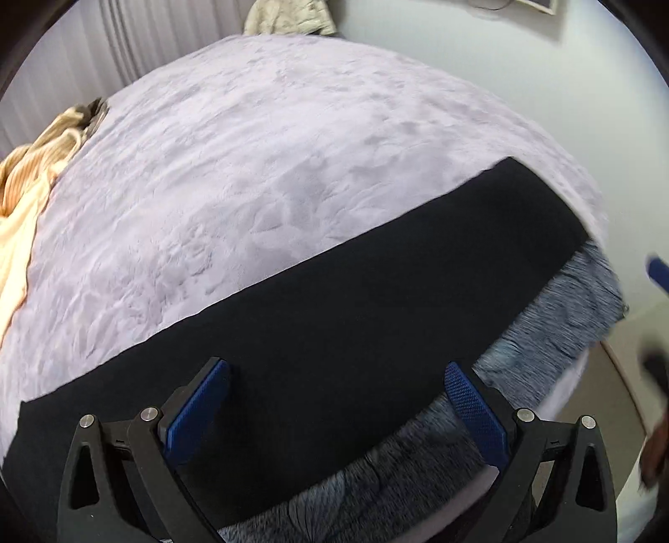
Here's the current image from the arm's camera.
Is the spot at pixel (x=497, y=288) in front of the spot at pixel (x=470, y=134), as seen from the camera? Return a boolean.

True

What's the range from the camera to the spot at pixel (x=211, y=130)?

21.8 centimeters

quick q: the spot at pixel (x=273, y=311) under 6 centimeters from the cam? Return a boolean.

False

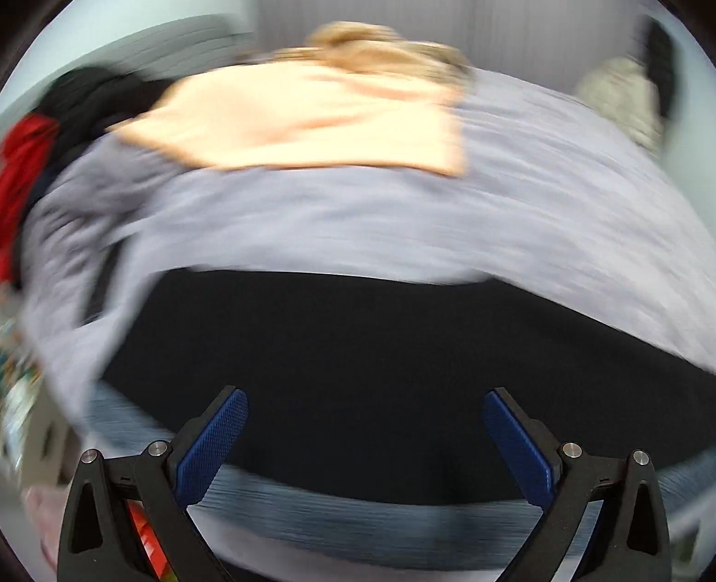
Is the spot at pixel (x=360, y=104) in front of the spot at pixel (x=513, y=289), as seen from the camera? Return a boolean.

False

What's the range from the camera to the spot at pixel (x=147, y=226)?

30.3 centimeters

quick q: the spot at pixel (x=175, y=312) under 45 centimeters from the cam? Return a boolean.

True

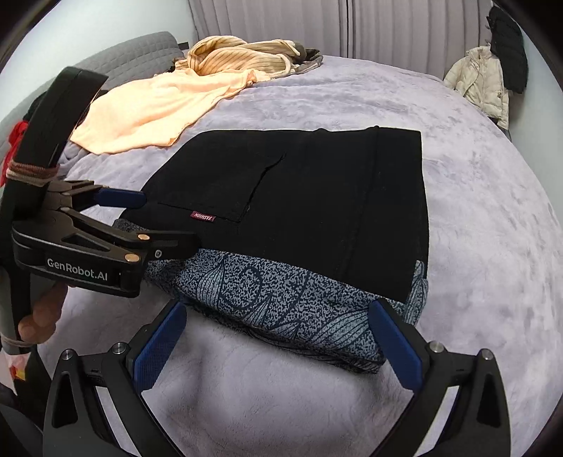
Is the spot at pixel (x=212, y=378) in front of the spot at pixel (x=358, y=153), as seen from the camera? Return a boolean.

True

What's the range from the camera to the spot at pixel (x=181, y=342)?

14.1 centimeters

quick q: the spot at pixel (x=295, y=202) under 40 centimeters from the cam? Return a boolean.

True

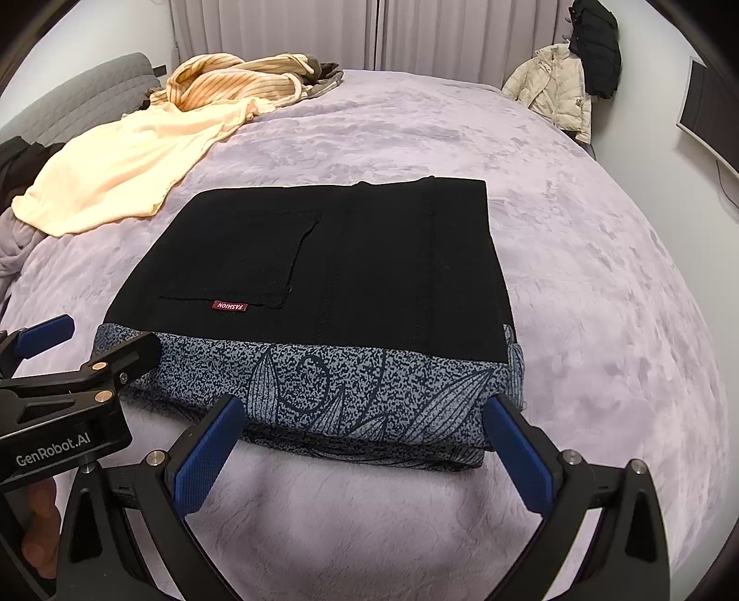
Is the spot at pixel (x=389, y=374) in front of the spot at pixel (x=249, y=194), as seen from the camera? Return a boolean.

True

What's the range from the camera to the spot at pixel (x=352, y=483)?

13.6 centimeters

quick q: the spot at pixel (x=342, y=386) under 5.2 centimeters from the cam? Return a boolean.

False

